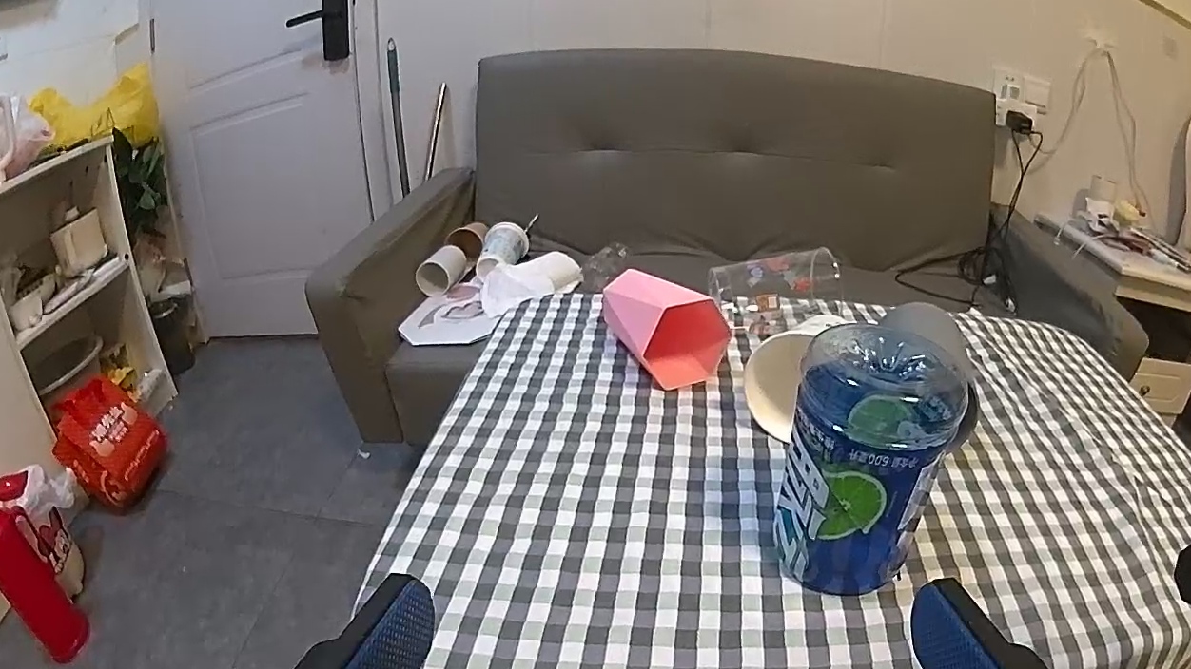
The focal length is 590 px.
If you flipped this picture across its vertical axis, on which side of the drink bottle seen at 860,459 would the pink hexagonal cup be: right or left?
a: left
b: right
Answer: b: right
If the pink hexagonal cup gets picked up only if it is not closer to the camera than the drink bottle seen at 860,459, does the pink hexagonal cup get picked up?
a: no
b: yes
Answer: b: yes
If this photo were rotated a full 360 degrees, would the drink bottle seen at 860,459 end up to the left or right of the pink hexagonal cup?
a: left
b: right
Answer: b: right
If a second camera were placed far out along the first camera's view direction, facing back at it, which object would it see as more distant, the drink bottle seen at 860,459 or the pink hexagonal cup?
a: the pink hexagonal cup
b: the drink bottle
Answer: b: the drink bottle
